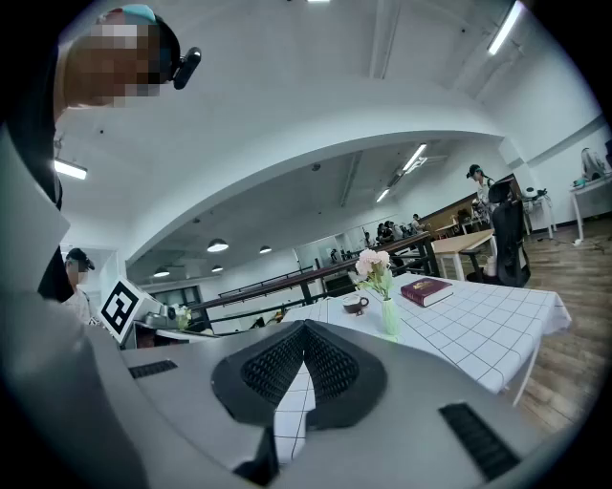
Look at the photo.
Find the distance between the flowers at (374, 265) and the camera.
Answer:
0.45 meters
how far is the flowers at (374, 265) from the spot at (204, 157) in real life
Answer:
2.16 meters
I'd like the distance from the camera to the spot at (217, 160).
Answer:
1.43 meters
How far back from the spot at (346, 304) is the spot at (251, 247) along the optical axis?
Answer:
4.07 meters
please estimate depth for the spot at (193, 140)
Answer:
1.32 meters
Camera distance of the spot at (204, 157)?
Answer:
1.42 meters
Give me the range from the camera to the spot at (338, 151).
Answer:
1.45 meters
